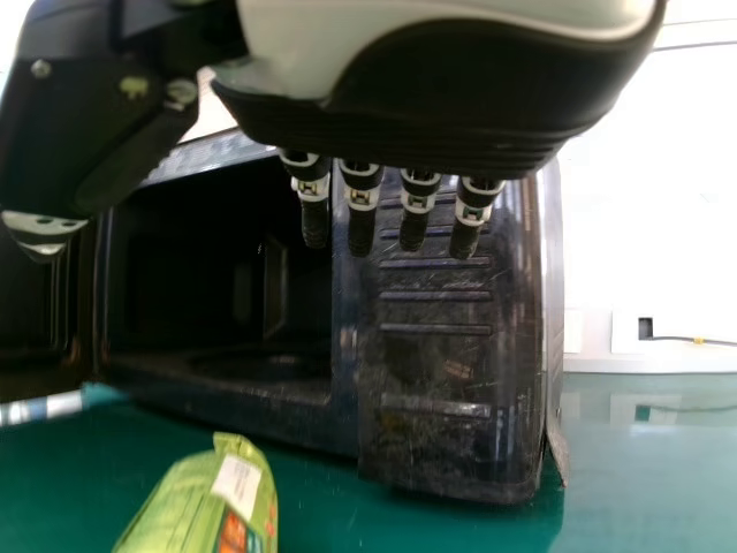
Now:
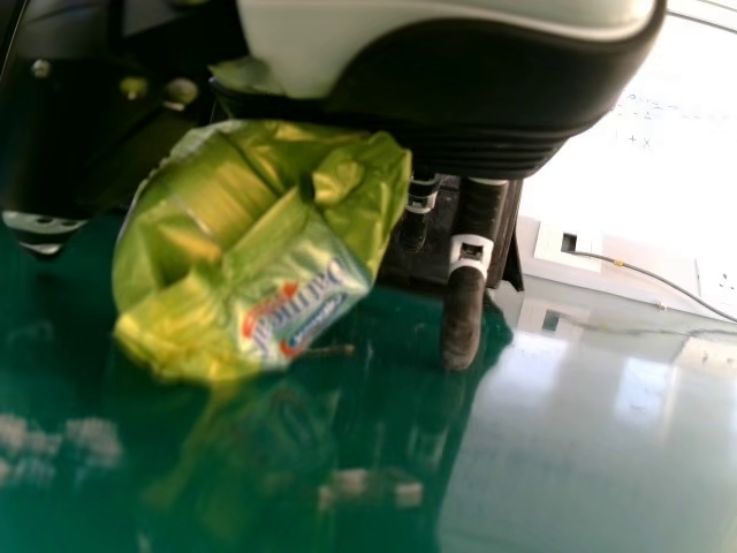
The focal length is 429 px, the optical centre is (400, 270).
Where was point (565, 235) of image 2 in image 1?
[641, 320]
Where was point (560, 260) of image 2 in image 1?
[639, 350]
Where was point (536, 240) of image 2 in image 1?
[611, 332]
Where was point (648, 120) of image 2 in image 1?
[698, 171]
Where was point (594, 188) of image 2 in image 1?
[660, 261]
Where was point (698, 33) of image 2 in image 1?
[722, 60]
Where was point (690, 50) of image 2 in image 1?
[719, 81]
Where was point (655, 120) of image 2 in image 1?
[705, 169]
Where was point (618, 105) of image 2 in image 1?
[664, 165]
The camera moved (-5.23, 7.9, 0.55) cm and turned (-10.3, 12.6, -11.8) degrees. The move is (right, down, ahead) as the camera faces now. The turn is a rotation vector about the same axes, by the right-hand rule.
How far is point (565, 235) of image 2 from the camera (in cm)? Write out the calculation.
Match in image 1: (641, 320)
Lens distortion: too large to triangulate
Estimated depth: about 66.2 cm
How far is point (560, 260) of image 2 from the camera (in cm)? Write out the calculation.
Match in image 1: (639, 350)
Lens distortion: too large to triangulate
Estimated depth: about 64.4 cm
